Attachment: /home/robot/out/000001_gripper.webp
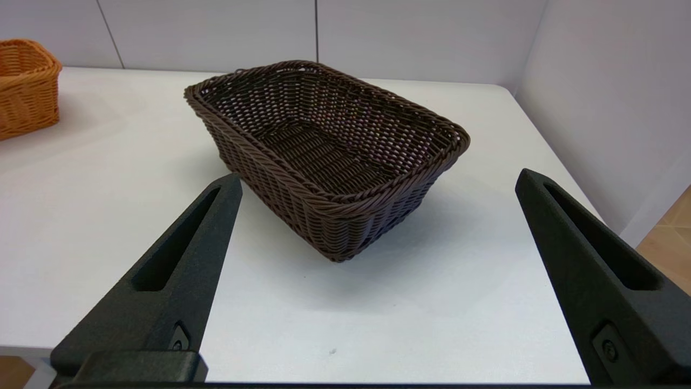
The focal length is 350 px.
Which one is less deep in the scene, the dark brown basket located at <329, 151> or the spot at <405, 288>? The spot at <405, 288>.
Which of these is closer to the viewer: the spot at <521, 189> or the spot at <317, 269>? The spot at <521, 189>, by the look of it.
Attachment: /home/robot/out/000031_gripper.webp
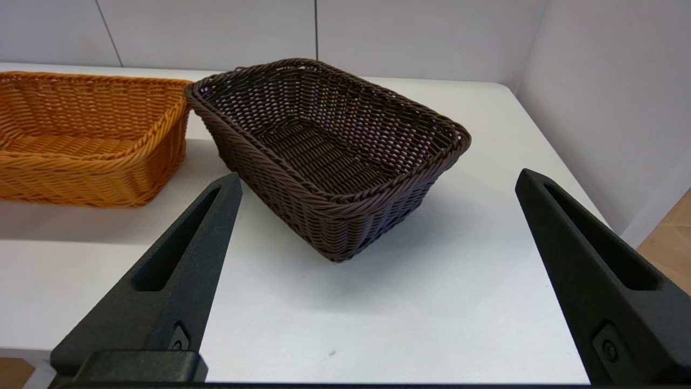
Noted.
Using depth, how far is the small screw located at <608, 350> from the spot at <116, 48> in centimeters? My estimate is 83.1 cm.
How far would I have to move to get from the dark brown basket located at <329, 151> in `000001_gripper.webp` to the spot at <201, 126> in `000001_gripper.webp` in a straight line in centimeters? Estimated: 21.1 cm.
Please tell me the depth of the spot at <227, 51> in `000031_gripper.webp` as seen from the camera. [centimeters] About 65.2 cm from the camera.
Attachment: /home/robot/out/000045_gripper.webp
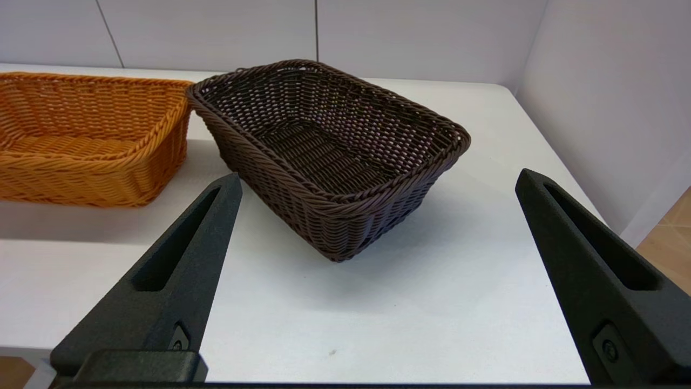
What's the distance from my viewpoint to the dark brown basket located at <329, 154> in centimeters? Depth: 44.9 cm.
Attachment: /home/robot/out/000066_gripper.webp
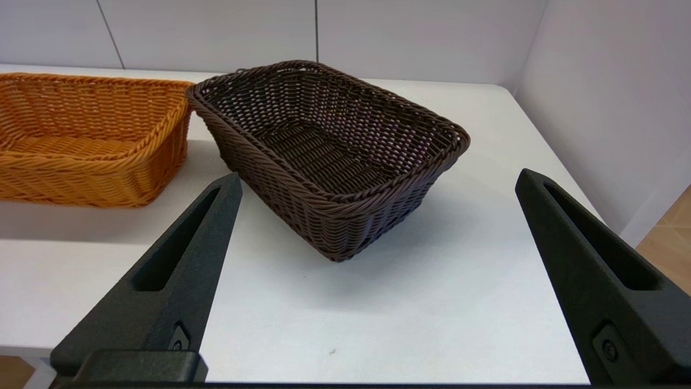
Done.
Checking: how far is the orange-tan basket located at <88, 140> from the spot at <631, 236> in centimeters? Somewhere around 69.0 cm.
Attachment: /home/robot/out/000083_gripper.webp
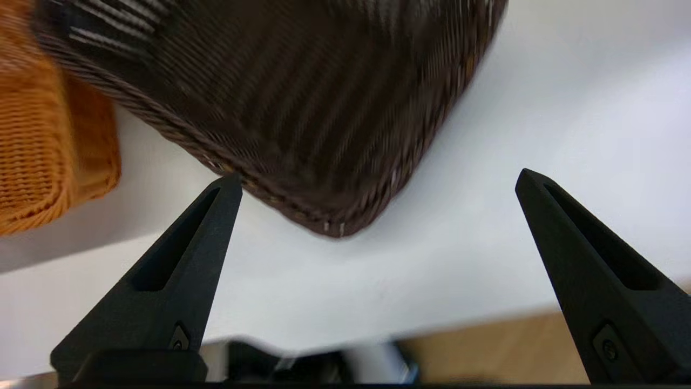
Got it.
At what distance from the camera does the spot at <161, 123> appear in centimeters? Approximately 21.7 cm.
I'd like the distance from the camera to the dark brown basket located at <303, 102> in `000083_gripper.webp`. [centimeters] Approximately 30.8 cm.
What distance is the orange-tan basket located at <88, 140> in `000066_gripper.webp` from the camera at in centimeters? Somewhere near 47.8 cm.
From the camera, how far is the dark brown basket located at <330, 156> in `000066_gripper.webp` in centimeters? It's 44.7 cm away.
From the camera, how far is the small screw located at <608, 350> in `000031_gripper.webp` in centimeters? The small screw located at <608, 350> in `000031_gripper.webp` sits about 7.6 cm away.
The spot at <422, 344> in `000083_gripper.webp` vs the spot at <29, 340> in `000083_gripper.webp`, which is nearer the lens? The spot at <422, 344> in `000083_gripper.webp`.
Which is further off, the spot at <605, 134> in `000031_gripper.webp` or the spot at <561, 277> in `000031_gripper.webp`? The spot at <605, 134> in `000031_gripper.webp` is the farther one.
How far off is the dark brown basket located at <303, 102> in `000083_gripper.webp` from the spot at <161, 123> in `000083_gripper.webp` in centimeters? Estimated: 12.5 cm.
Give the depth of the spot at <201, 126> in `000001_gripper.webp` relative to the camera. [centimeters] 52.1 cm, roughly.
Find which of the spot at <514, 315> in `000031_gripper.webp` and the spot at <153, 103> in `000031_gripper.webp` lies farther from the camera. I'd go with the spot at <153, 103> in `000031_gripper.webp`.
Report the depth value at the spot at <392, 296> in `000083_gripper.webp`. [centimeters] I'd estimate 29.6 cm.
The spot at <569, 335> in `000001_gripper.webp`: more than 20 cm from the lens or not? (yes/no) Yes.
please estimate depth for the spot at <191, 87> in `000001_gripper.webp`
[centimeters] 39.0 cm.
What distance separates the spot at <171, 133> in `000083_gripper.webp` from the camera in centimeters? 21.7 cm from the camera.
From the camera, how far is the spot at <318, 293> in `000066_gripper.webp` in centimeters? I'd say 29.9 cm.
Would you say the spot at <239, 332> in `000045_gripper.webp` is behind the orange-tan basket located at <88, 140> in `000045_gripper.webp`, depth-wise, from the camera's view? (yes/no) No.
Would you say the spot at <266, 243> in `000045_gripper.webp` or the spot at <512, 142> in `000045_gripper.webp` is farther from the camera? I'd go with the spot at <512, 142> in `000045_gripper.webp`.
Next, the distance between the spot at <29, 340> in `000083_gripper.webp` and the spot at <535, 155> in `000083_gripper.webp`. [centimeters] About 50.0 cm apart.
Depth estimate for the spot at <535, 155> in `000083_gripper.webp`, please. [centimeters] About 28.8 cm from the camera.
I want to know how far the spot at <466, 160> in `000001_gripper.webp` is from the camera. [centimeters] 46.3 cm.
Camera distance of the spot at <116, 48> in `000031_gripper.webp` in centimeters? Depth: 66.1 cm.
